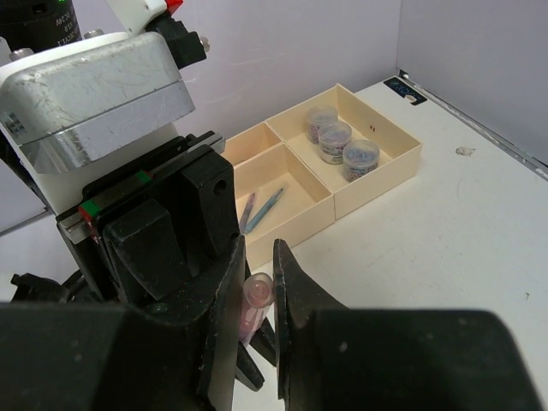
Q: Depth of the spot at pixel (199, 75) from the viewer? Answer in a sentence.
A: The distance from the camera to the spot at pixel (199, 75) comes out to 632 mm.
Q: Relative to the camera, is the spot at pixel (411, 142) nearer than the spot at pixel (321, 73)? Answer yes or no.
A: Yes.
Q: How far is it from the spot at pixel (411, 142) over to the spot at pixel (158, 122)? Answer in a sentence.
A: The distance of the spot at pixel (411, 142) from the spot at pixel (158, 122) is about 482 mm.
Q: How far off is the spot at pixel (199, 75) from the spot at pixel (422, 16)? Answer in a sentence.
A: Measured point to point, the spot at pixel (422, 16) and the spot at pixel (199, 75) are 451 mm apart.
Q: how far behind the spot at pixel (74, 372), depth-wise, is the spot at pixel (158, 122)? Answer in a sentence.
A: Subtracting the depth of the spot at pixel (74, 372) from that of the spot at pixel (158, 122) gives 62 mm.
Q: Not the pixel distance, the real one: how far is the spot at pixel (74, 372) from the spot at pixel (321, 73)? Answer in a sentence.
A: distance from the spot at pixel (74, 372) to the spot at pixel (321, 73) is roughly 784 mm
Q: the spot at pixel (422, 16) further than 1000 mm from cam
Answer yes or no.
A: No.
